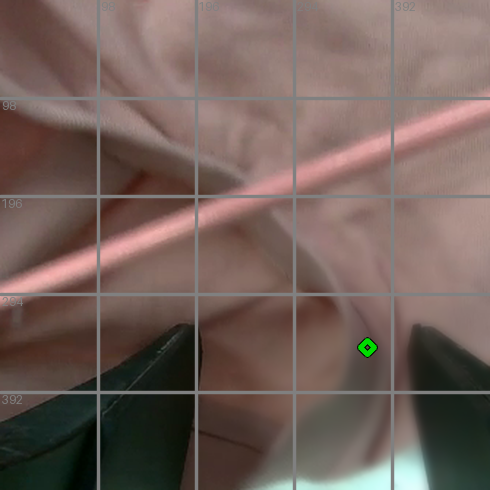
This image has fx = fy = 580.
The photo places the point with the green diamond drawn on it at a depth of 16.4cm.
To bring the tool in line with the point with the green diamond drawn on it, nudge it right.
